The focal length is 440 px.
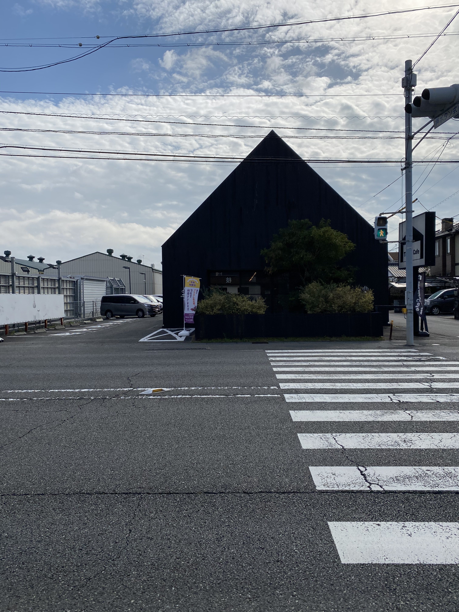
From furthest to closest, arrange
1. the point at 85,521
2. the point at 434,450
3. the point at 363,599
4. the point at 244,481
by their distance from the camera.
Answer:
the point at 434,450, the point at 244,481, the point at 85,521, the point at 363,599

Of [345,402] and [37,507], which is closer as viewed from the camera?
[37,507]

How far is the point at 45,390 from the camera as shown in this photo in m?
8.45

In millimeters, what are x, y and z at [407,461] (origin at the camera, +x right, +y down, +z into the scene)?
(1853, 1621, 4621)

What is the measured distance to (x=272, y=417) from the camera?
248 inches

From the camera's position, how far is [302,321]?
1723 cm

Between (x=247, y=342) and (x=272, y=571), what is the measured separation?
13.7 meters

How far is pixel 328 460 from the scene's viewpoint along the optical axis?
15.3ft

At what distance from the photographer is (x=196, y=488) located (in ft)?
13.2

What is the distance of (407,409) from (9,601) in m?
5.70

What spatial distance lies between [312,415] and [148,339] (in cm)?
1280

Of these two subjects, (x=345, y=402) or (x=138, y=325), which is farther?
(x=138, y=325)

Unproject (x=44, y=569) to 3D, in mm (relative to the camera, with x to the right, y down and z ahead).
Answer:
(-1203, 1716, 2895)

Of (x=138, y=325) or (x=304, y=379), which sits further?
(x=138, y=325)

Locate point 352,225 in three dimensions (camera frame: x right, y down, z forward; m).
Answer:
(6.44, -4.21, 23.31)

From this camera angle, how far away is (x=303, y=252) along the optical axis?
786 inches

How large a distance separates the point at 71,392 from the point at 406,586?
22.3 feet

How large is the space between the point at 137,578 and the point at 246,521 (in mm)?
962

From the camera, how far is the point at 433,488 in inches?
157

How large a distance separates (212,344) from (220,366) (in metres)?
5.45

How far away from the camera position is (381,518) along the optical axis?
11.4 ft

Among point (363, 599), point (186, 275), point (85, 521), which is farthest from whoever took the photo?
point (186, 275)

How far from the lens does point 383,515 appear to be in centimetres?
352
